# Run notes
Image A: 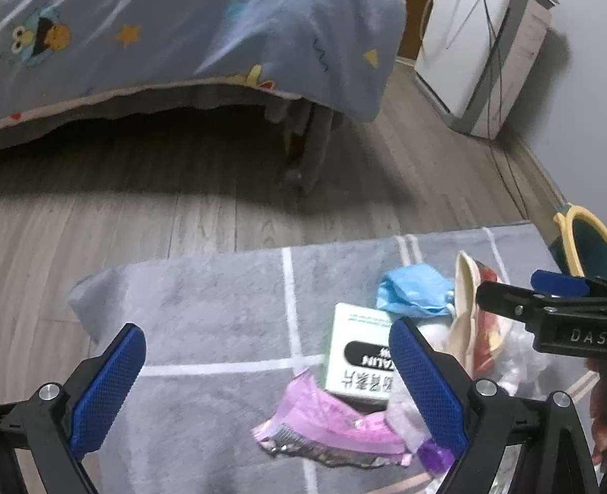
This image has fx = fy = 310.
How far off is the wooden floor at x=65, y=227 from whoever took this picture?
approx. 19.2 inches

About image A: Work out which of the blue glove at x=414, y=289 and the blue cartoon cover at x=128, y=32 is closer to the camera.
the blue glove

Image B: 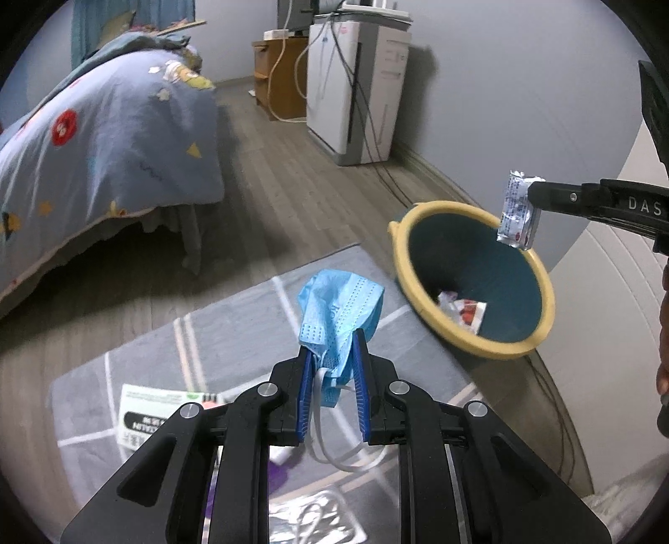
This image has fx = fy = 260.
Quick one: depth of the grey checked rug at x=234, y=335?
approx. 10.2 inches

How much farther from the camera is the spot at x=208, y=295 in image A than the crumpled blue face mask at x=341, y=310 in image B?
3.9 inches

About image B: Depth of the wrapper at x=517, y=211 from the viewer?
approx. 5.9 inches

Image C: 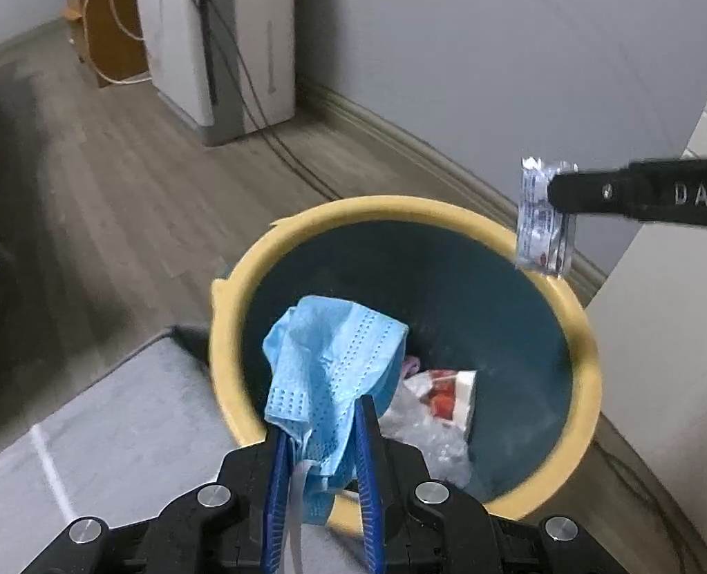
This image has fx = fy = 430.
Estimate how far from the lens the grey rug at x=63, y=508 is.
approx. 7.6 inches

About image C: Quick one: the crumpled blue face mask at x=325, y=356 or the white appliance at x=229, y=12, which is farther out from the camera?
the white appliance

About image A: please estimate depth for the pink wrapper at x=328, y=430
approx. 6.7 inches

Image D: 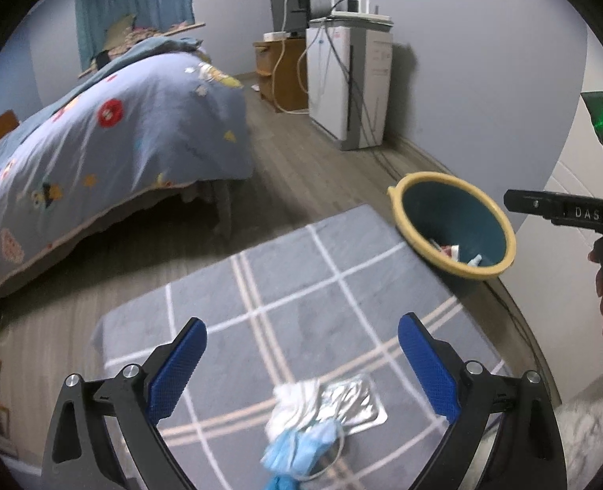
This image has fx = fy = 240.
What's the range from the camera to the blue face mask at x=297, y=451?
approx. 6.7 inches

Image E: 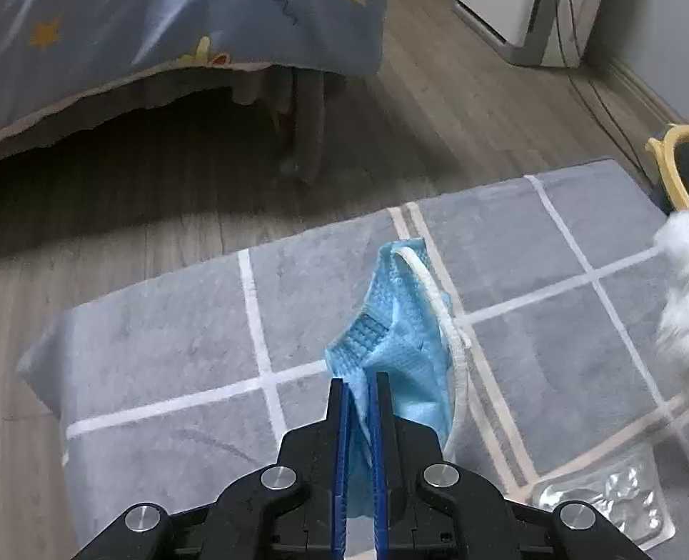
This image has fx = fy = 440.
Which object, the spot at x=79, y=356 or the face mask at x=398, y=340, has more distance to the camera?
the spot at x=79, y=356

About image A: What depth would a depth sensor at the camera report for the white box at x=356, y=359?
approx. 8.3 inches

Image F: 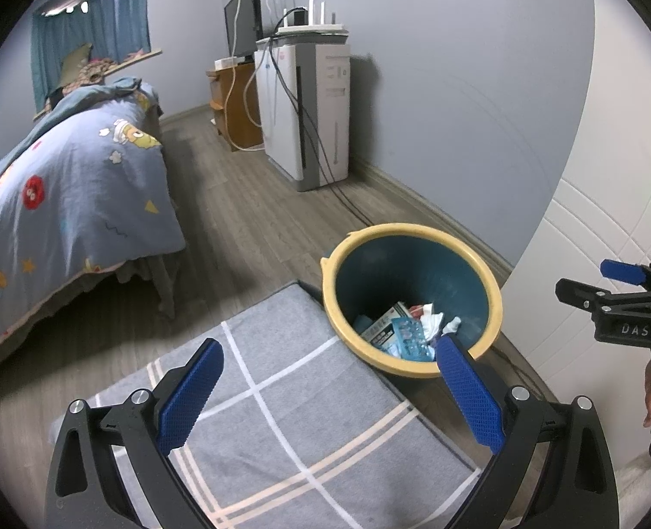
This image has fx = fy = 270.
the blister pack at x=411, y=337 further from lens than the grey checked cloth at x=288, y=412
yes

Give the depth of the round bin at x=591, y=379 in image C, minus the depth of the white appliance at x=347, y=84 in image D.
-21.8 inches

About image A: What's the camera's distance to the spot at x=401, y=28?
approx. 16.5 inches

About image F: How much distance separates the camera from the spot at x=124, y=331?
approx. 22.7 inches

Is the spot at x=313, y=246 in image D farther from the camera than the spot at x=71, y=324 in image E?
yes

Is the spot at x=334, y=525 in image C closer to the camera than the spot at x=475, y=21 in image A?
yes

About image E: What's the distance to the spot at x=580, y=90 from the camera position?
approx. 35.1 inches

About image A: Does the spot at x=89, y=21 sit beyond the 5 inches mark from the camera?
yes

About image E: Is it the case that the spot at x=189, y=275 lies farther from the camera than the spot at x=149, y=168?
no

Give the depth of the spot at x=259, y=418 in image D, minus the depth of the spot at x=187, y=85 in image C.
-22.6 inches

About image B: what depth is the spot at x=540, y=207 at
approx. 5.1 inches

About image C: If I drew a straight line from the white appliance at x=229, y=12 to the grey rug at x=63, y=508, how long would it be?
approx. 32.2 inches

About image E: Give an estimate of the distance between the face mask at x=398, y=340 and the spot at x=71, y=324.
approx. 10.3 inches

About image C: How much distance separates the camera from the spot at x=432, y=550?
approx. 2.7 inches

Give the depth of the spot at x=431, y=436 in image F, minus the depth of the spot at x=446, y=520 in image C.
6.4 inches

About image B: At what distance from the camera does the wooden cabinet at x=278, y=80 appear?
approx. 41.3 inches

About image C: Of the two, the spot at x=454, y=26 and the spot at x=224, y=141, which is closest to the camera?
the spot at x=454, y=26

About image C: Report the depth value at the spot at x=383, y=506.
approx. 3.0 inches

